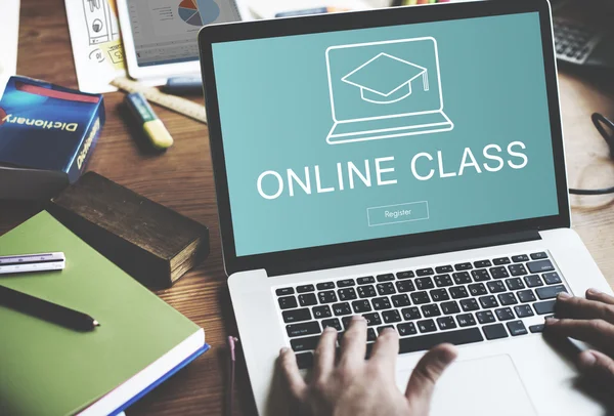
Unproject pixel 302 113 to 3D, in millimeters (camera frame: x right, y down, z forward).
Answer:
(-6, -120, 837)

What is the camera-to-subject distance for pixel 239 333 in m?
0.75

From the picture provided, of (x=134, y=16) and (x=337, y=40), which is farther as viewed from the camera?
(x=134, y=16)

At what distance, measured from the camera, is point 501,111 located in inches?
34.5

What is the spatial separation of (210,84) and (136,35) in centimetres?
46

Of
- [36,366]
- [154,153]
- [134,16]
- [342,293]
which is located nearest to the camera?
[36,366]

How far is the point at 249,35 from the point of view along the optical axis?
0.82 m

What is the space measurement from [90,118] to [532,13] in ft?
2.14

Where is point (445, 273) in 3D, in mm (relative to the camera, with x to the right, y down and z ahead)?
(171, 80, 816)

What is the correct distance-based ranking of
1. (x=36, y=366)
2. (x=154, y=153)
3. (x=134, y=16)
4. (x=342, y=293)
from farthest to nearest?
(x=134, y=16)
(x=154, y=153)
(x=342, y=293)
(x=36, y=366)

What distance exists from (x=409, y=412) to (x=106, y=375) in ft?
0.99

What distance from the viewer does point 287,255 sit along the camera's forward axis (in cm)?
82

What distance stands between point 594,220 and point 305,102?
453 millimetres

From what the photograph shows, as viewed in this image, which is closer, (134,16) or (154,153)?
(154,153)

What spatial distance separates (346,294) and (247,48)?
33cm

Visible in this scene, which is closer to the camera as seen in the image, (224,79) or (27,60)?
(224,79)

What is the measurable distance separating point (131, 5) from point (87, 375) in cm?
80

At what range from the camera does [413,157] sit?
0.86m

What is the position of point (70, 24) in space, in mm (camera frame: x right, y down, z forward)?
(-460, -357, 1281)

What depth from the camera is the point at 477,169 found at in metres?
0.87

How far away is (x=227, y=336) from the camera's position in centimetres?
78

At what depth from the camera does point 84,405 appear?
2.06ft

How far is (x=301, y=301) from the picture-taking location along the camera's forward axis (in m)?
0.78
